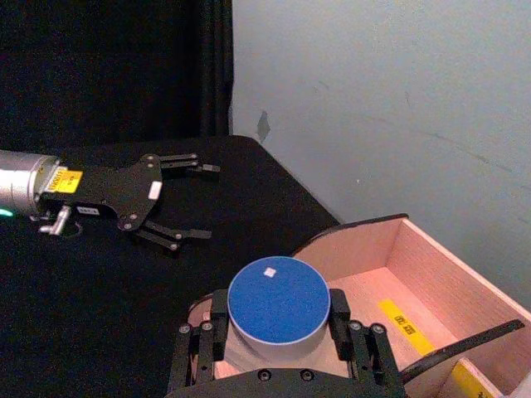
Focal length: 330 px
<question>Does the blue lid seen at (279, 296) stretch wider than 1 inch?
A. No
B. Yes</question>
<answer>B</answer>
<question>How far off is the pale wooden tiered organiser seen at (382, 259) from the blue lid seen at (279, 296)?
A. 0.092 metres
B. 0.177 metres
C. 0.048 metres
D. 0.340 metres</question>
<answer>B</answer>
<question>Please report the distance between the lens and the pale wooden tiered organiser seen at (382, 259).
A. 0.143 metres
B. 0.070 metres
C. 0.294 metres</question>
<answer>C</answer>
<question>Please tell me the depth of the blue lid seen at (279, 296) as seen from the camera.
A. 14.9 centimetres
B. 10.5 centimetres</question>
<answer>A</answer>
